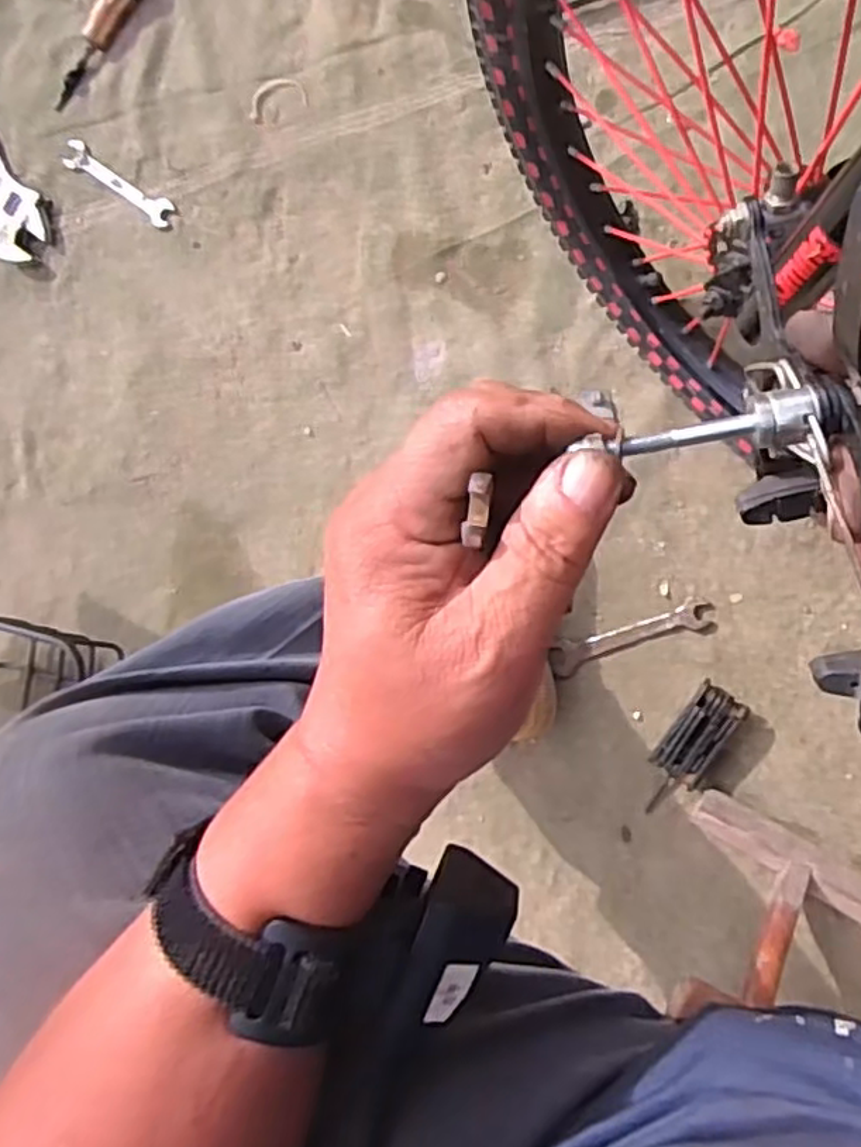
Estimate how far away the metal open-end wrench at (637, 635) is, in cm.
73.2
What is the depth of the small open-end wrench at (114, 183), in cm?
84.5
